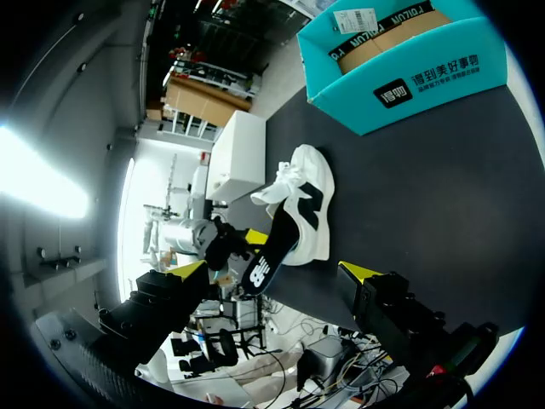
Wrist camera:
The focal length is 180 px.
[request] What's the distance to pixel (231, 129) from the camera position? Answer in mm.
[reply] 707 mm.
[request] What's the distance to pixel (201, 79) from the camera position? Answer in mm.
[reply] 2597 mm.
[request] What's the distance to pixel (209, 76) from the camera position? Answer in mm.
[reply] 2644 mm.
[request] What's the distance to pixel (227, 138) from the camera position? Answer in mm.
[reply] 759 mm.
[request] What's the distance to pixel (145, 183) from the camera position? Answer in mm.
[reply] 3856 mm.
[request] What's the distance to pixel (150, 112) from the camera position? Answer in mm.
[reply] 3556 mm.
